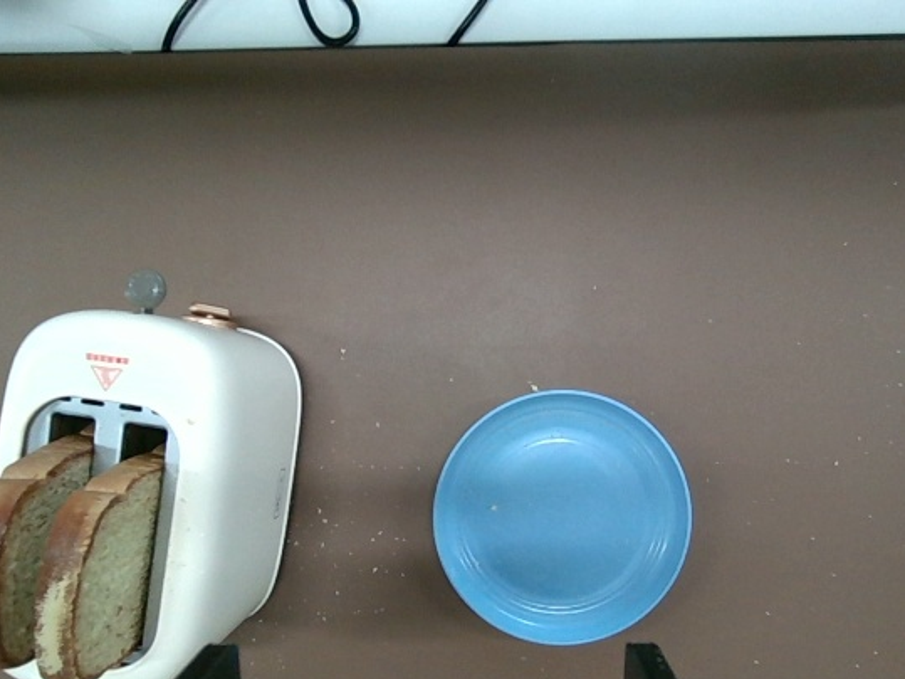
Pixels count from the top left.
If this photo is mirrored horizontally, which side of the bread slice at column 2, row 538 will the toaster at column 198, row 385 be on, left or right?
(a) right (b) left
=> b
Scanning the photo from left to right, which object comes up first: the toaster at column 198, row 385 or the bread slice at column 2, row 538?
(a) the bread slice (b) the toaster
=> a
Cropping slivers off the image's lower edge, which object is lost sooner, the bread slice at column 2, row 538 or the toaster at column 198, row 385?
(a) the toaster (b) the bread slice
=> b
